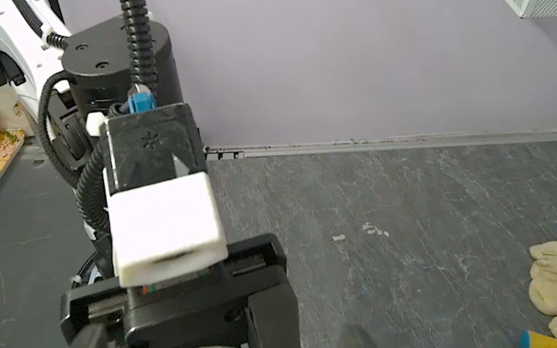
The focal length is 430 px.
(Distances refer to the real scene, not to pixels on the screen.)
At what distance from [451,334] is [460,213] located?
0.183 m

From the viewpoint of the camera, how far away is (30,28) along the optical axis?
13.47 inches

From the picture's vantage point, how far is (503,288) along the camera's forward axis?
621 mm

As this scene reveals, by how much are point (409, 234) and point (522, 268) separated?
140 millimetres

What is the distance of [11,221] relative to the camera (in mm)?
673

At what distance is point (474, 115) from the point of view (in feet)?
2.660

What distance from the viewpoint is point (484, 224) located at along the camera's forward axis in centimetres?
68.6

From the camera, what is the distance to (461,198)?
2.359 feet

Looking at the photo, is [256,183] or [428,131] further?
[428,131]

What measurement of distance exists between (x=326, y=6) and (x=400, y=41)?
5.33 inches

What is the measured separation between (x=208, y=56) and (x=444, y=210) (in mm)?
429

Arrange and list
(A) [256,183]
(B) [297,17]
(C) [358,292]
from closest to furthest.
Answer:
(C) [358,292], (B) [297,17], (A) [256,183]

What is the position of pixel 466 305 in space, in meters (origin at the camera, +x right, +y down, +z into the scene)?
(0.229, 0.147, 0.606)

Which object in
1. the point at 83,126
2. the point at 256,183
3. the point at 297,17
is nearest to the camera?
the point at 83,126

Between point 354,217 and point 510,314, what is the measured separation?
0.214 meters

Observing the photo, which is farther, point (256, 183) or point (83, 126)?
point (256, 183)

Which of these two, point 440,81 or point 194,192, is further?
point 440,81

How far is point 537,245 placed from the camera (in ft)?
2.161

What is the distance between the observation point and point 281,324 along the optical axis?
0.618 ft

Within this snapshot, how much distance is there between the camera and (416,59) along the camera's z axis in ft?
2.378

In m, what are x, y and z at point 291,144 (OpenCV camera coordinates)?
(0.021, -0.057, 0.835)

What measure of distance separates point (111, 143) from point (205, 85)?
607 mm

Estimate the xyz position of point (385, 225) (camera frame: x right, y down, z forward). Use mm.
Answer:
(153, 66, 684)
